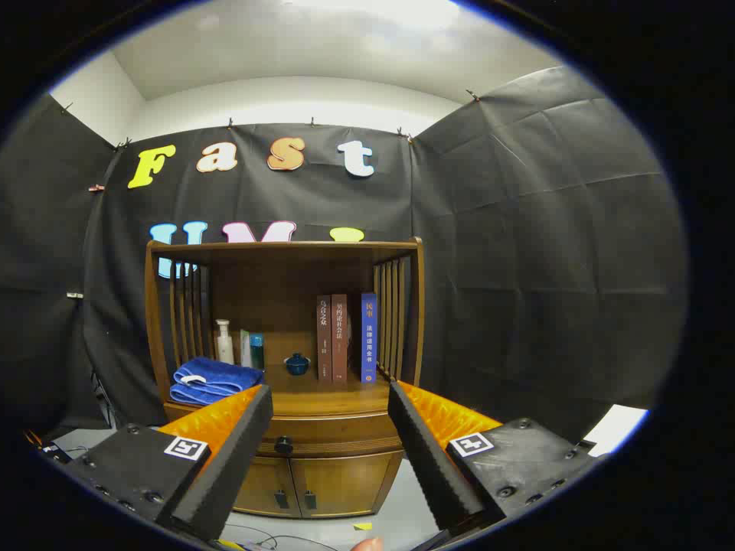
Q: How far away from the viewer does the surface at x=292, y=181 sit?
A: roughly 116.6 centimeters
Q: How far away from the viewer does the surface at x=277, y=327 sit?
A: roughly 73.1 centimeters
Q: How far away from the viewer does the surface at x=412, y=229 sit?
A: roughly 133.2 centimeters
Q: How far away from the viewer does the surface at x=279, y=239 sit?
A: roughly 112.2 centimeters
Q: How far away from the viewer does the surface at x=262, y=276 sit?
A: roughly 73.3 centimeters
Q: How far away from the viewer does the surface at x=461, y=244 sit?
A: roughly 106.4 centimeters
